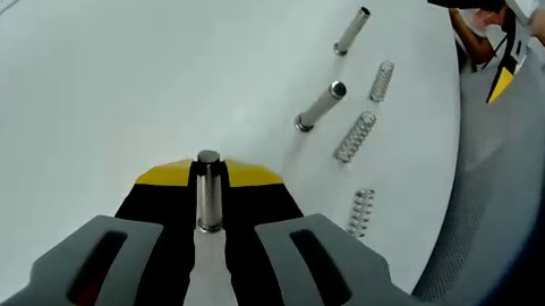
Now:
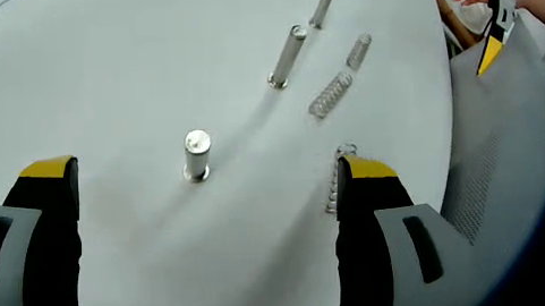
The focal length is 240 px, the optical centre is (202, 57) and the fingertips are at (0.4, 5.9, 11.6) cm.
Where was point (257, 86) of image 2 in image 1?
[283, 123]
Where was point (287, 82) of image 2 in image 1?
[314, 125]
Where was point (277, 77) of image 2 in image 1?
[305, 121]
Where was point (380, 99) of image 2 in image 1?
[398, 134]
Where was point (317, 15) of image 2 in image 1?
[344, 41]
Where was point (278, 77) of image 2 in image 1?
[306, 122]
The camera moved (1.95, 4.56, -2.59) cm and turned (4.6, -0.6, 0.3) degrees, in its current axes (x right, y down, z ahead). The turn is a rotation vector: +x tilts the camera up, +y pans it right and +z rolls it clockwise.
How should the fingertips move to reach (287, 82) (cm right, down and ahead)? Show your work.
Match in image 1: (314, 125)
Lens distortion: too large to triangulate
Depth by eye ≈ 19.5 cm
Right of the camera ≈ 7.3 cm
Down from the camera ≈ 2.1 cm
Offset = (right, down, depth) - fingertips = (7.3, 2.1, 19.5) - (0.4, 5.9, 11.6) = (6.9, -3.8, 7.9) cm
Would the fingertips close on that exact spot? no
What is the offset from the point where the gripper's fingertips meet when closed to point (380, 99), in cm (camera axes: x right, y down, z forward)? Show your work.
Match in image 1: (398, 134)
Lens distortion: too large to triangulate
Depth by eye ≈ 18.2 cm
Right of the camera ≈ 17.2 cm
Down from the camera ≈ 4.0 cm
Offset = (right, down, depth) - fingertips = (17.2, 4.0, 18.2) - (0.4, 5.9, 11.6) = (16.8, -1.9, 6.6) cm
Would the fingertips close on that exact spot? no
